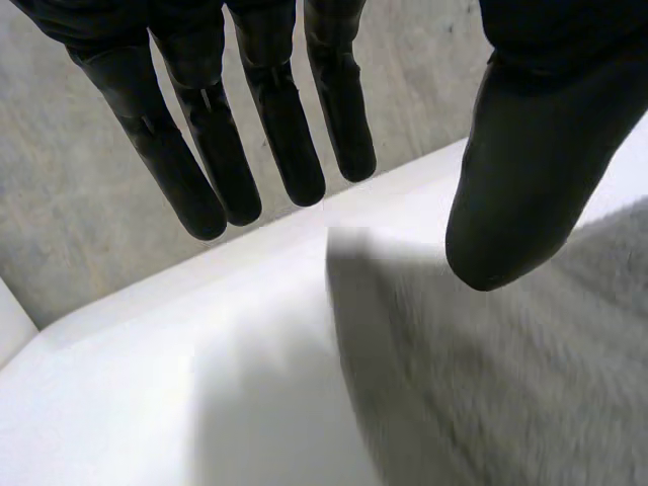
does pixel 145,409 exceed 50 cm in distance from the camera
no

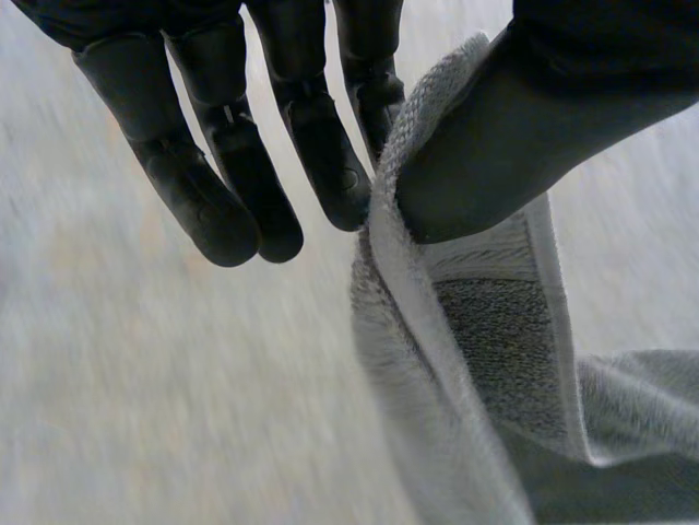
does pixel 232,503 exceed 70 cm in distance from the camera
no

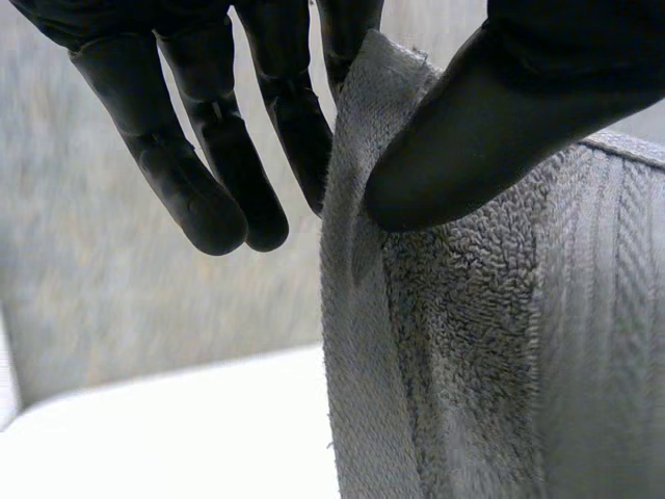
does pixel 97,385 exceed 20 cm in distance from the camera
yes

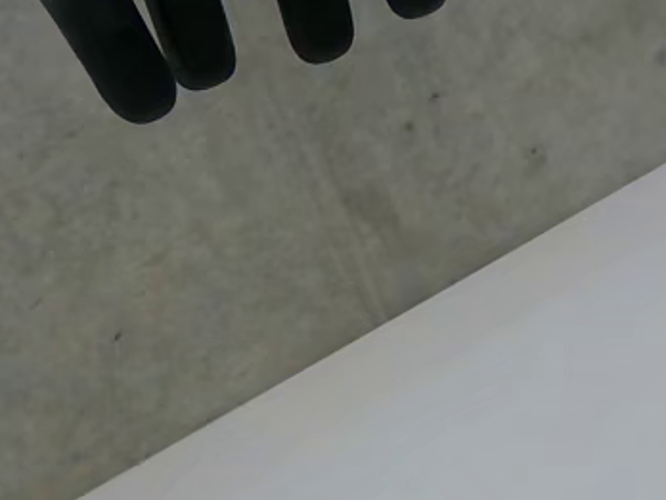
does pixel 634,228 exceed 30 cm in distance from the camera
yes

